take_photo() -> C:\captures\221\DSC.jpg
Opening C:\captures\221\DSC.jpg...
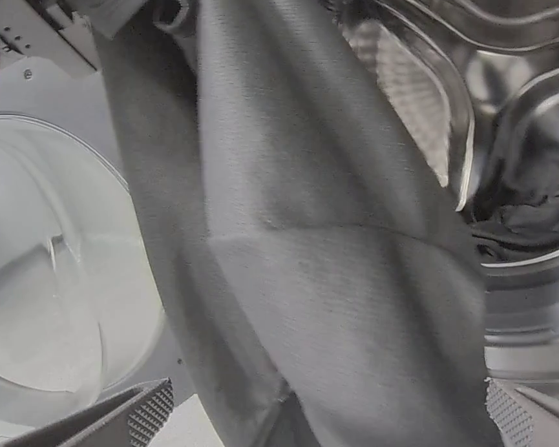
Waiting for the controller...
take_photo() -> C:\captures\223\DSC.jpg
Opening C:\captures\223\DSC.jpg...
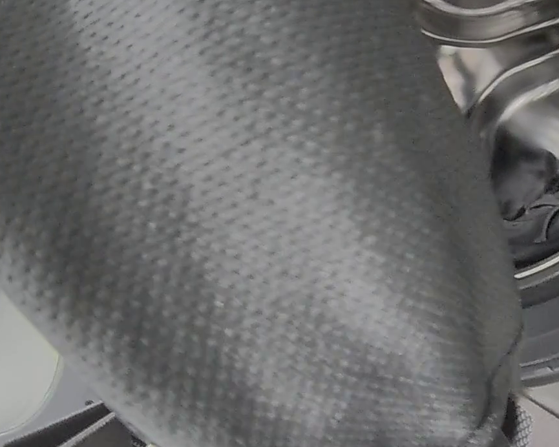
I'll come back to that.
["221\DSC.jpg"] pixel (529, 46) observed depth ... 0.304 m
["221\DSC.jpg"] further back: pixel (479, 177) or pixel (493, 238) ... pixel (479, 177)
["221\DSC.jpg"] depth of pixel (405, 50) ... 0.427 m
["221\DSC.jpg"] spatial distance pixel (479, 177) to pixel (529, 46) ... 0.197 m
